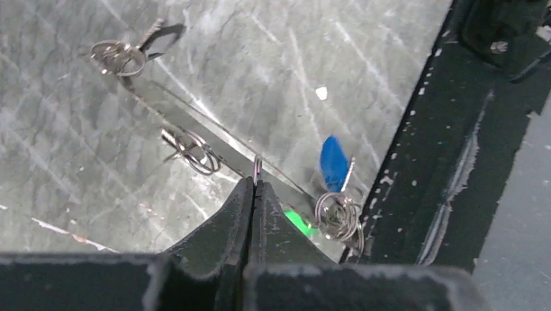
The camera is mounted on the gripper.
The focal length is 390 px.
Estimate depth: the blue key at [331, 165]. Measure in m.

0.310 metres

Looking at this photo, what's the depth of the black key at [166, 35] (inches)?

10.8 inches

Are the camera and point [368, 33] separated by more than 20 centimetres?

yes

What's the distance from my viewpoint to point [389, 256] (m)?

0.324 metres

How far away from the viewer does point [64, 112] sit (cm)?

26.1 centimetres

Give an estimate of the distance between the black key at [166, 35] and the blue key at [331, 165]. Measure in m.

0.159 metres

